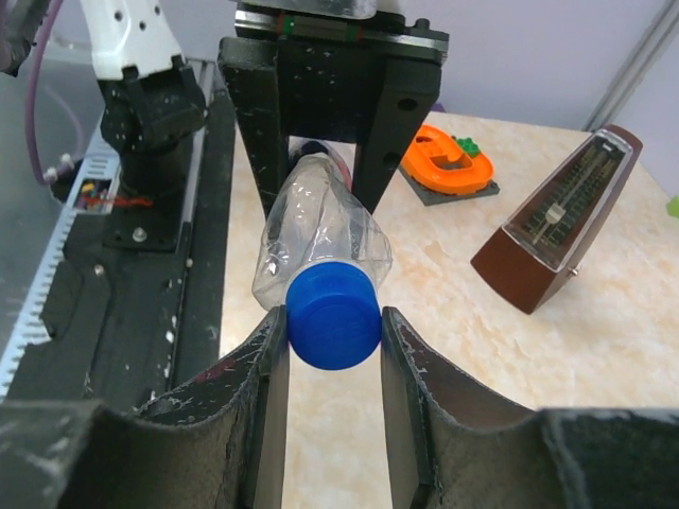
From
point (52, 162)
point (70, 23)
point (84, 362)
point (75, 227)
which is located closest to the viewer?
point (84, 362)

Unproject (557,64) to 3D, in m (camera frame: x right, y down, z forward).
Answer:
(0.387, -0.337, 0.799)

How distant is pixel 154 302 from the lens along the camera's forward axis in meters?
0.433

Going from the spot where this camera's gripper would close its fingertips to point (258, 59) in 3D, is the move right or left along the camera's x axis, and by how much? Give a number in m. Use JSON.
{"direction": "left", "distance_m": 0.028}

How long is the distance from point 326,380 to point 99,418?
1.293 ft

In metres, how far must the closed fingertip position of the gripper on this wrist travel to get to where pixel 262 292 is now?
0.045

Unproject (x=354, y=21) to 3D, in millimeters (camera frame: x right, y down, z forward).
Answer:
(6, -84, 165)

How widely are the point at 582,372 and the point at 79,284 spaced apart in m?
0.508

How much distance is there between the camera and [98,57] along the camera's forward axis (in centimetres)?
39.8

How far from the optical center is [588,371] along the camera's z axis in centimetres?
47.6

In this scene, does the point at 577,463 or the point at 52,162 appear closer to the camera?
the point at 577,463

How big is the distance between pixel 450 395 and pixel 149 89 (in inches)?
16.42

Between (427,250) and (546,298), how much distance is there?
0.148 meters

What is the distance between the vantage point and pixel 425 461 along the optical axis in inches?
2.58

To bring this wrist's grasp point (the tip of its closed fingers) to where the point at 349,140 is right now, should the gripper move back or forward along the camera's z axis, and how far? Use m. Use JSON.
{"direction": "forward", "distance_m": 0.067}

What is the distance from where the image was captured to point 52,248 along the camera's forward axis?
448mm

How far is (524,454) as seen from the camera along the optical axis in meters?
0.039

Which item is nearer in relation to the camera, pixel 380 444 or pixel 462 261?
pixel 380 444

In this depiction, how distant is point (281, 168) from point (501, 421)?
0.161 meters

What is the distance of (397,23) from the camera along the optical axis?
6.61 inches

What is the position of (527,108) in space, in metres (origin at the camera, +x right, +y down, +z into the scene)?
(0.359, -0.278, 0.863)

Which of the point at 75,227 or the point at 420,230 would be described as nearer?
the point at 75,227

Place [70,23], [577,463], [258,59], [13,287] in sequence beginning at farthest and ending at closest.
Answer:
[70,23], [13,287], [258,59], [577,463]

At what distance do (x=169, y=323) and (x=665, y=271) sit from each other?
63.5 centimetres

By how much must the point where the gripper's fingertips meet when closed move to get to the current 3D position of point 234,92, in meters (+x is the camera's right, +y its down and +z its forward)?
(-0.039, -0.082, 0.024)

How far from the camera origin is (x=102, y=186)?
1.696 feet

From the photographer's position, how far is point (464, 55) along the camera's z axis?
77.4 centimetres
